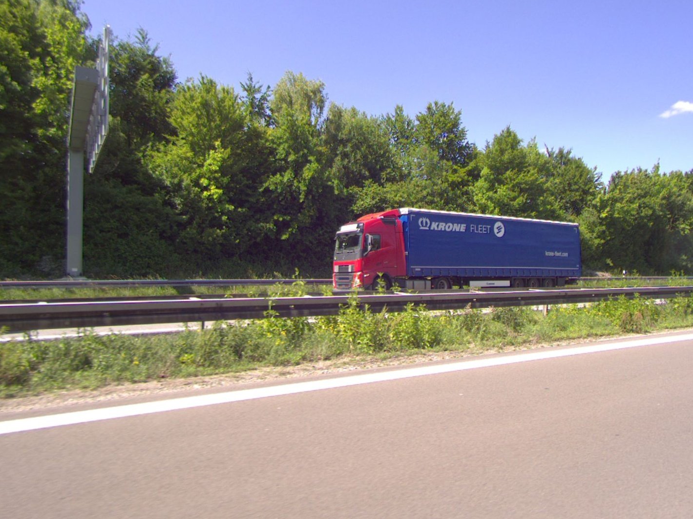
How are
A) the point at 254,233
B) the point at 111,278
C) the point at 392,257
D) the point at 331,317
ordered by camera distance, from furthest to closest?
the point at 254,233 > the point at 392,257 > the point at 111,278 > the point at 331,317

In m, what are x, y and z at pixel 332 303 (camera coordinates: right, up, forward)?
(-0.24, -0.69, 7.95)

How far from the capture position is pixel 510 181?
1687 inches

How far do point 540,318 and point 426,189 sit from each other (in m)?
30.8

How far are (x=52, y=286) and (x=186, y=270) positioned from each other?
1916 cm

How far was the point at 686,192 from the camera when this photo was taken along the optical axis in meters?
68.6

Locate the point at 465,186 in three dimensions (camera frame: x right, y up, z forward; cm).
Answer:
(1038, 613, 4231)

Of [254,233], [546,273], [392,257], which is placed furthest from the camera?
[254,233]

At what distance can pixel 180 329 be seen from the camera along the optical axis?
25.0 feet

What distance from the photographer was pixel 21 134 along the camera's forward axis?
25.4 metres

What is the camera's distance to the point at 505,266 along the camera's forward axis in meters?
26.8

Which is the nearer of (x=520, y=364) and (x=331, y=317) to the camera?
(x=520, y=364)

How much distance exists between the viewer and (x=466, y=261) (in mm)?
25211

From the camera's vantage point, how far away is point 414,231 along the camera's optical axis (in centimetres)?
2346

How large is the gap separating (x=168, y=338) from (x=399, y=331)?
11.9 ft

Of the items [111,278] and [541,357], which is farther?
[111,278]

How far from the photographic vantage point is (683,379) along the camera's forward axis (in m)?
6.07

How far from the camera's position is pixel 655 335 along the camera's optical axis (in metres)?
9.50

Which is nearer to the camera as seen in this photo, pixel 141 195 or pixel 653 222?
pixel 141 195

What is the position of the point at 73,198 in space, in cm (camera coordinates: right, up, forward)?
(-1321, 285, 2280)

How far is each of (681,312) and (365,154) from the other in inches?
1225

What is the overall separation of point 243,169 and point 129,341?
25816 millimetres

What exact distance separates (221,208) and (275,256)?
5031 mm
